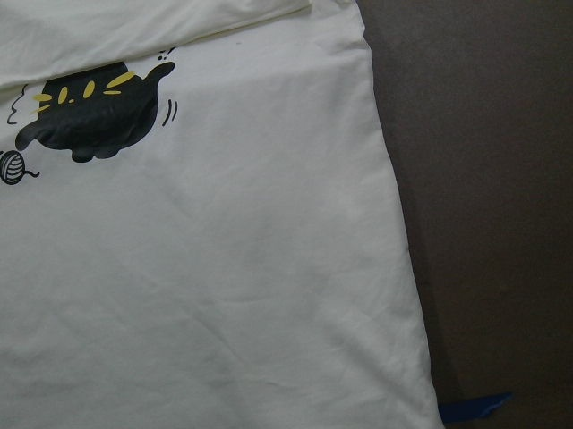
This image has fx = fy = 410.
- Could you figure out which of the surface at <492, 94> and the surface at <558, 398> is farther away?
- The surface at <492, 94>
- depth of the surface at <194, 277>
- 29.3 cm
- I'd like the distance from the camera to the surface at <53, 111>.
- 37.7 cm
- From the camera, how far is the surface at <354, 157>?
- 28.0 cm
- Give the depth of the surface at <388, 271> relative to the camera.
- 25.3 cm
- distance from camera to the surface at <124, 281>?
- 31.0 cm
